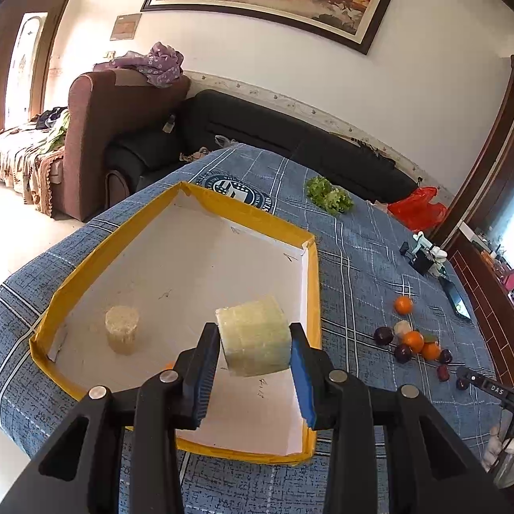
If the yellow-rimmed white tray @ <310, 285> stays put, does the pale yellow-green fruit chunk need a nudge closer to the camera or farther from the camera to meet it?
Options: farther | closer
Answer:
farther
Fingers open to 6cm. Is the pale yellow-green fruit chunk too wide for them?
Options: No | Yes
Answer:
No
